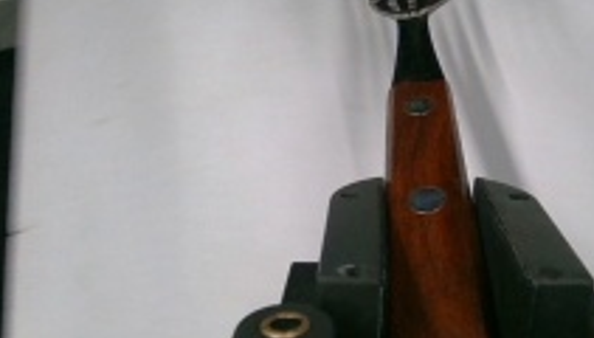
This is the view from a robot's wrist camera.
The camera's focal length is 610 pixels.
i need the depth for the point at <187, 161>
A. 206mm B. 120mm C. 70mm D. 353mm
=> A
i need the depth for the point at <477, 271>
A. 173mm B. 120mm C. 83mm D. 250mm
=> C
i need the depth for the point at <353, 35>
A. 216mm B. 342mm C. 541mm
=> A
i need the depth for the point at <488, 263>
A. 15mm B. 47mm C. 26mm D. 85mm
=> D
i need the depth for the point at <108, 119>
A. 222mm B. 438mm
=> A
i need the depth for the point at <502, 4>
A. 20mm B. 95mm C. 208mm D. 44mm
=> C
